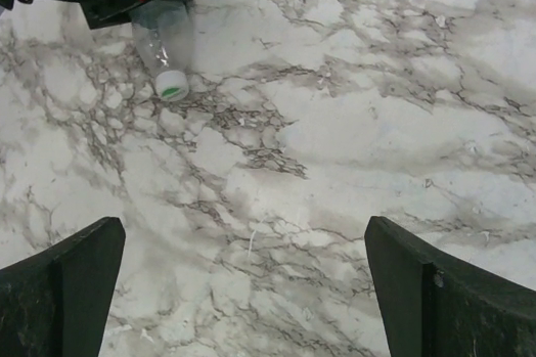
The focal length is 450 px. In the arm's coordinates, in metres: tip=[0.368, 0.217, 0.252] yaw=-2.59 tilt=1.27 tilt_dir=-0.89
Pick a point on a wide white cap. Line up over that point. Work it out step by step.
Wide white cap: pixel (173, 85)
Spot straight below the gripper: (361, 289)
Gap right in the picture ≈ -0.177 m
Gap up in the picture ≈ 0.218 m
Picture right, in the arm's axes = (cos(yaw), sin(yaw)) = (cos(-2.59), sin(-2.59)) = (-0.852, -0.524)
Picture up, in the arm's axes = (-sin(yaw), cos(yaw)) = (0.524, -0.852)
Move = gap right · picture right + gap up · picture up = -0.177 · (-0.852, -0.524) + 0.218 · (0.524, -0.852) = (0.265, -0.093) m
Target = tip + move = (0.368, 0.217) + (0.265, -0.093) = (0.633, 0.124) m
Length of the move = √(0.265² + (-0.093)²) = 0.281 m
Lined up before the move (within 0.02 m)? 0.281 ≥ 0.02, so no
